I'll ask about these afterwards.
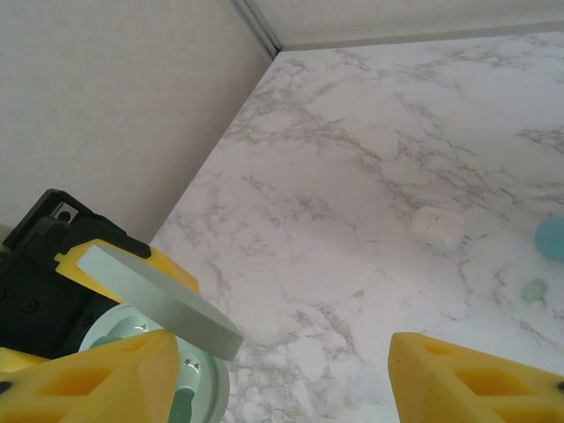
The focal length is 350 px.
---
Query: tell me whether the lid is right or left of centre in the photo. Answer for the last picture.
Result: Left
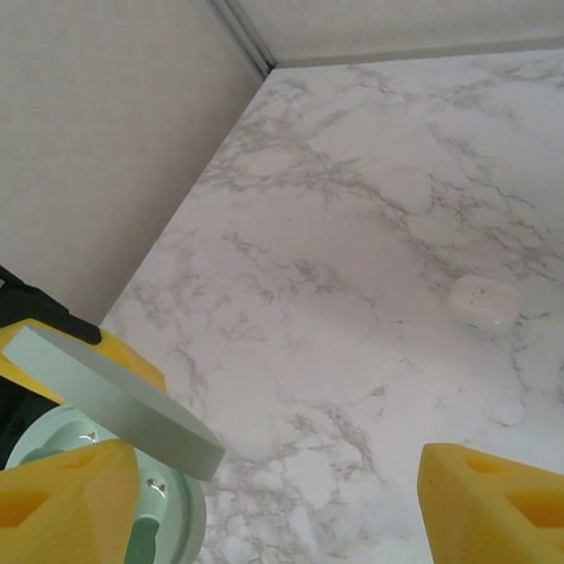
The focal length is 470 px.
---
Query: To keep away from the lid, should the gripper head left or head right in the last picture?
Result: Right
